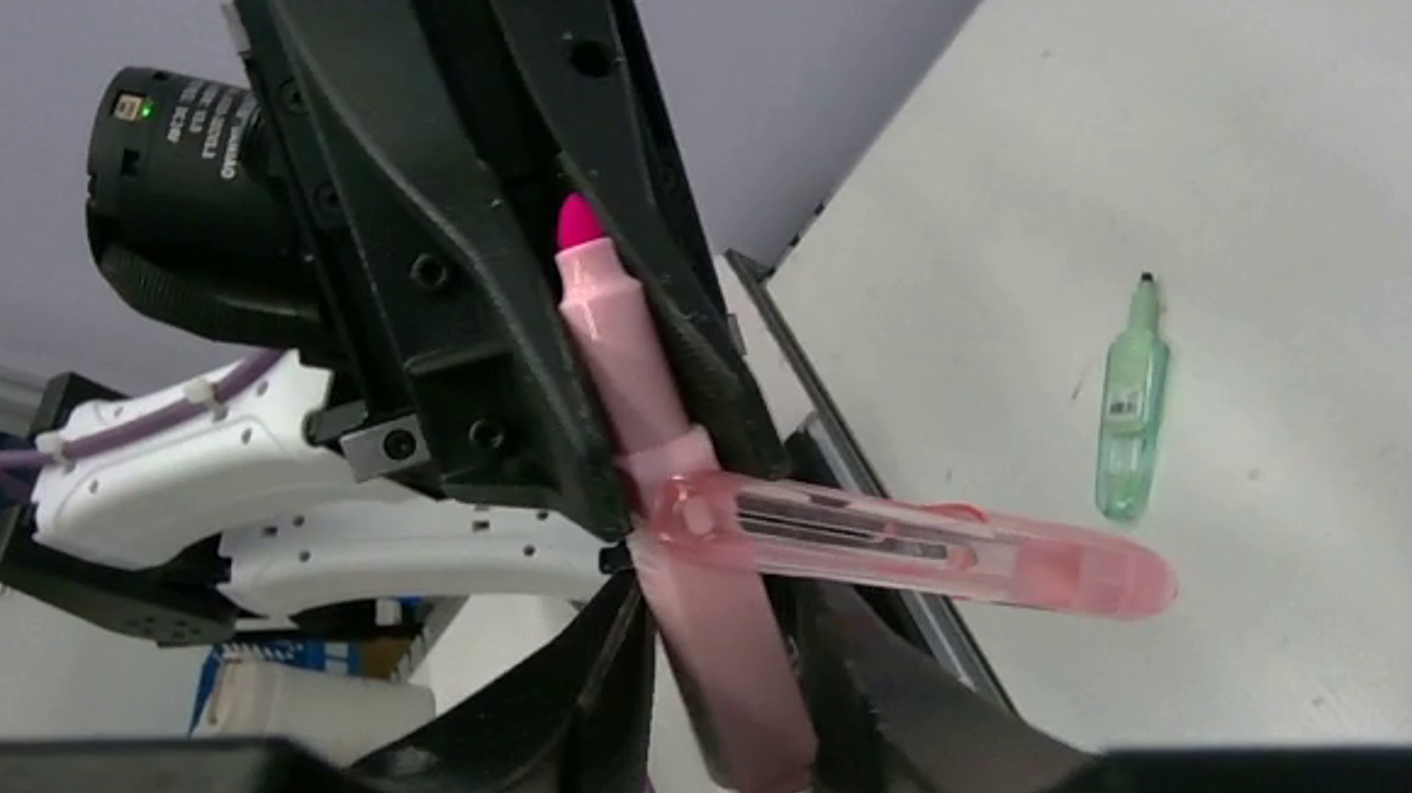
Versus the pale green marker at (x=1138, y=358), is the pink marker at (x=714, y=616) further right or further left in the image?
Left

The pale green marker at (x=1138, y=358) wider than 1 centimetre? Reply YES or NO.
YES

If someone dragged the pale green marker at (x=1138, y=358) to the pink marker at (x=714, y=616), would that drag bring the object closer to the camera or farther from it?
Closer

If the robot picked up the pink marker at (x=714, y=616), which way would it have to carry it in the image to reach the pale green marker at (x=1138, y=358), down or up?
Up

